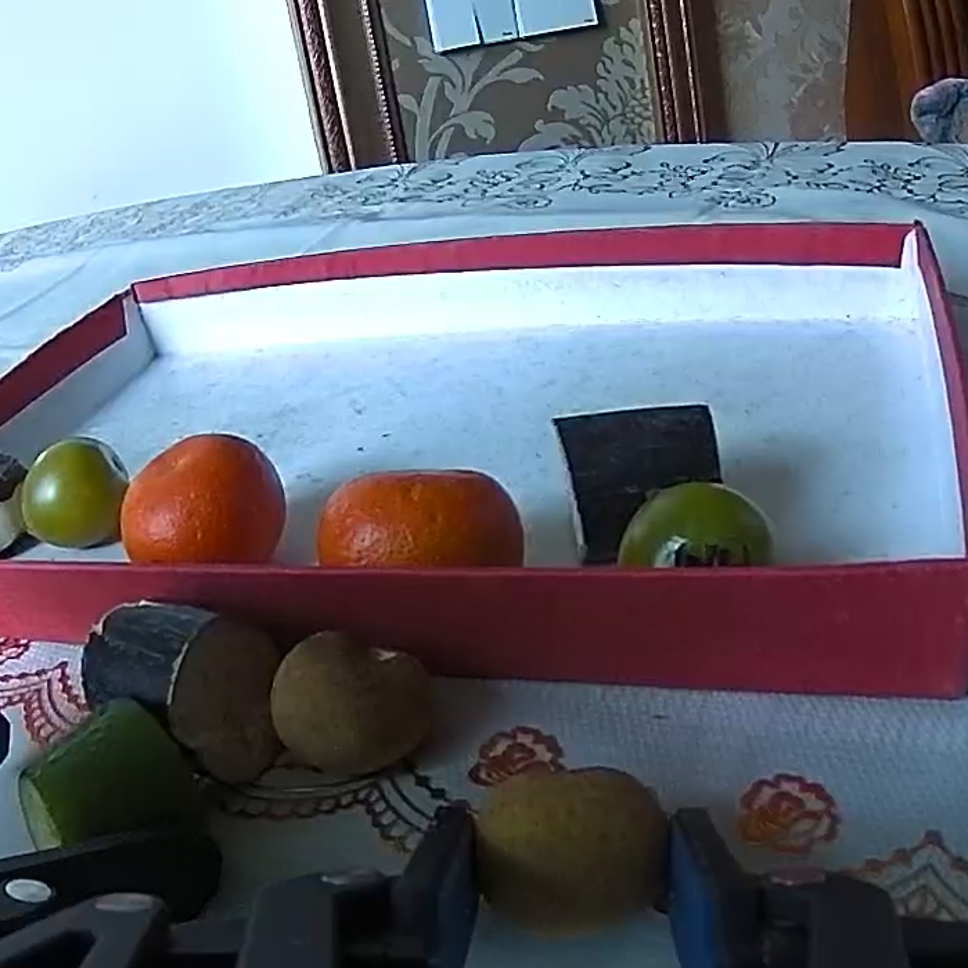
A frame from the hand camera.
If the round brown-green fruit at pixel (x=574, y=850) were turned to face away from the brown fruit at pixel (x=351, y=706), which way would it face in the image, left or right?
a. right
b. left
a.
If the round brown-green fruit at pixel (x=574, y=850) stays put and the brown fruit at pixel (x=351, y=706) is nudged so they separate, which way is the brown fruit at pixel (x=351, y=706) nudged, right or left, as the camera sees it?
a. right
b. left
b.
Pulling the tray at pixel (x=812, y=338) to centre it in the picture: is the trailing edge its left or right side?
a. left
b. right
b.
